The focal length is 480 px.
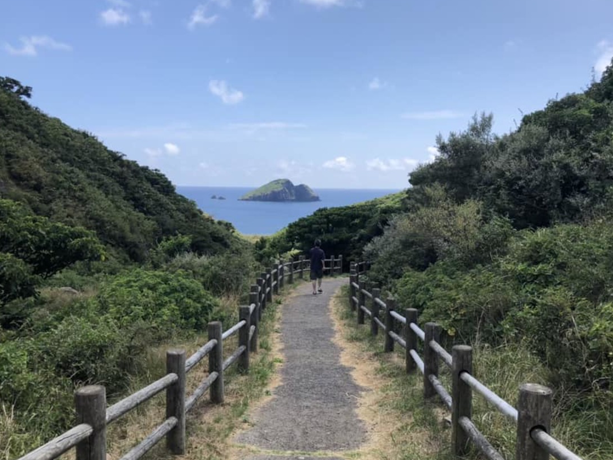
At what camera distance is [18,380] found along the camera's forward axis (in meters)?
4.41

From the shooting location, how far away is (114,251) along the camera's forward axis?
82.2 ft

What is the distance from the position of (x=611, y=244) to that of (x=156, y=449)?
653 centimetres

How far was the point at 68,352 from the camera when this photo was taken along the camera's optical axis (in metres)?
5.93

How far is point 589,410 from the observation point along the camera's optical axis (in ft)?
13.9

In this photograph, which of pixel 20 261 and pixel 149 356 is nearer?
pixel 149 356

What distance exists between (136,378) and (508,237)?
26.2 feet

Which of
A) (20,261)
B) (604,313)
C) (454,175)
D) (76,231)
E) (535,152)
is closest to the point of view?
(604,313)

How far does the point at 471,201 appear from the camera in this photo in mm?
13846

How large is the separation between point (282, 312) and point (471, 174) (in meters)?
9.06

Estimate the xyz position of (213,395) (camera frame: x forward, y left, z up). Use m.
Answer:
(5.90, 1.14, -2.02)

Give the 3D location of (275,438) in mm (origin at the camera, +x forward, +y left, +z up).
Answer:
(5131, 331, -2218)

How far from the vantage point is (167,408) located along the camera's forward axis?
14.3 ft

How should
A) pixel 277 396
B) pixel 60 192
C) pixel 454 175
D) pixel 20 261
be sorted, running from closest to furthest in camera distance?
pixel 277 396 < pixel 20 261 < pixel 454 175 < pixel 60 192

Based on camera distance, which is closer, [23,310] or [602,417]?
[602,417]

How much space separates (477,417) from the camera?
14.2 ft

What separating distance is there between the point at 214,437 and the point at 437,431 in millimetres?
2262

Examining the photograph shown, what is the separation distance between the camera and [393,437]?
501cm

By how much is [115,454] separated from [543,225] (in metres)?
12.0

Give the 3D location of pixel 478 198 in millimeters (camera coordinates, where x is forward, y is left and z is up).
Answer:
(14990, -5348, 977)

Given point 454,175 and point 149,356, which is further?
point 454,175

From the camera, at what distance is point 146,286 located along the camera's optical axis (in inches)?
388

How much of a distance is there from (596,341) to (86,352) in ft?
18.6
